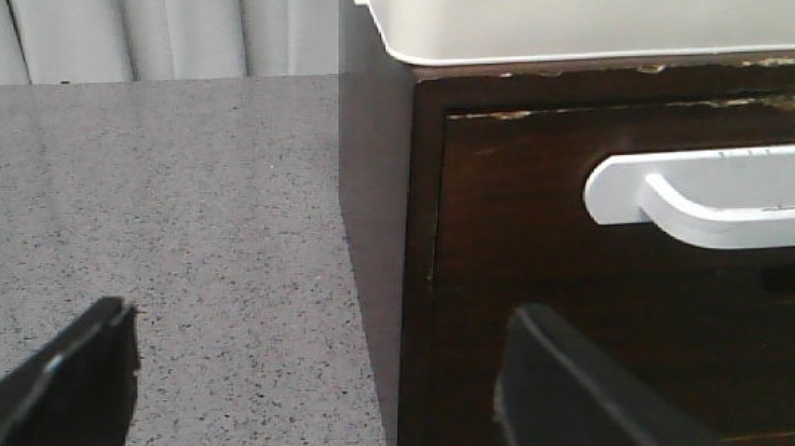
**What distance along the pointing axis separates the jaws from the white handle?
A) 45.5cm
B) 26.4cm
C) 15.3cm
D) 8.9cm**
C

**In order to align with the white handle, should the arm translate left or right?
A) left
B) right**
B

